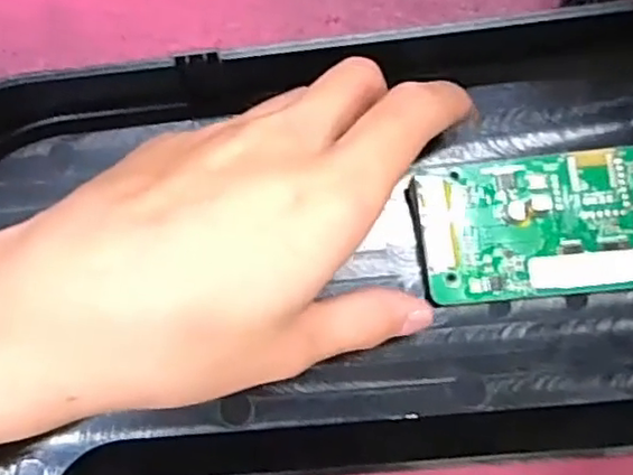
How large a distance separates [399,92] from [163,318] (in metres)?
0.095

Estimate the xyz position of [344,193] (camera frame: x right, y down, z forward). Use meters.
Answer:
(0.006, -0.012, 0.185)

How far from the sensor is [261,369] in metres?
0.186

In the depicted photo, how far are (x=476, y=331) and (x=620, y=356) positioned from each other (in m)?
0.047

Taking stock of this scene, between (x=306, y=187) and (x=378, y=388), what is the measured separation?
0.103 meters

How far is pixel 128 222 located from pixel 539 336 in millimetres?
157

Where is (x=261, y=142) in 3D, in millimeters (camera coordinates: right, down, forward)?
(-15, -26, 187)

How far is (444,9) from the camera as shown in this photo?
27.8 centimetres

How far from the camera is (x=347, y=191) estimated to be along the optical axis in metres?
0.186

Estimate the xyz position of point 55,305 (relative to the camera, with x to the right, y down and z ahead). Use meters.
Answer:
(-0.062, 0.016, 0.159)

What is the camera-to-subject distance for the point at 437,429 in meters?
0.297

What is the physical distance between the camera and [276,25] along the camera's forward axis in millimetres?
270

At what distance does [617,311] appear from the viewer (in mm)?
263

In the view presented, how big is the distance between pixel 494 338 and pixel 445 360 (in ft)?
0.060

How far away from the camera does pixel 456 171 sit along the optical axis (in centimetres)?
25.9

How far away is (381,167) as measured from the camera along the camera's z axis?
0.194m

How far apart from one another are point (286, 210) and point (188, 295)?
0.108 feet

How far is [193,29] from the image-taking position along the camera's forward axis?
0.886ft
